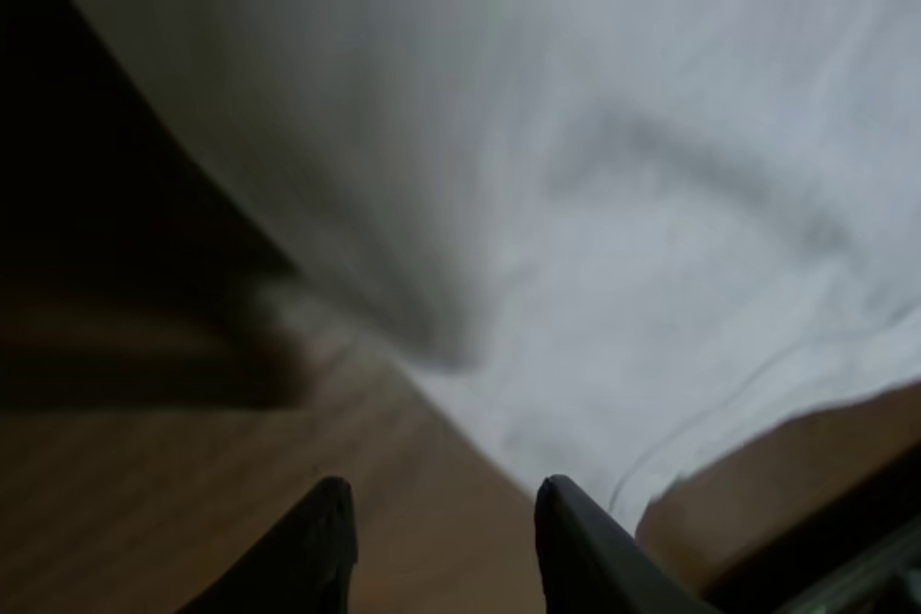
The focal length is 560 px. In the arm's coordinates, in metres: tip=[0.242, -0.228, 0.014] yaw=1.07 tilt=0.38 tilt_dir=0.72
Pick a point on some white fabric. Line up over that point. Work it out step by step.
White fabric: pixel (638, 196)
Spot straight below the gripper: (399, 404)
Error right in the picture ~ 0.050 m
Error up in the picture ~ 0.040 m
Picture right, in the arm's axes = (cos(yaw), sin(yaw)) = (cos(1.07), sin(1.07)) = (0.480, 0.877)
Picture up, in the arm's axes = (-sin(yaw), cos(yaw)) = (-0.877, 0.480)
Move = error right * picture right + error up * picture up = 0.050 * (0.480, 0.877) + 0.040 * (-0.877, 0.480) = (-0.011, 0.063) m
Goal = tip + move = (0.242, -0.228) + (-0.011, 0.063) = (0.231, -0.165) m
Distance to move = sqrt((-0.011)**2 + 0.063**2) = 0.064 m
Lined up before moving (within 0.02 m)? 0.064 >= 0.02, so no
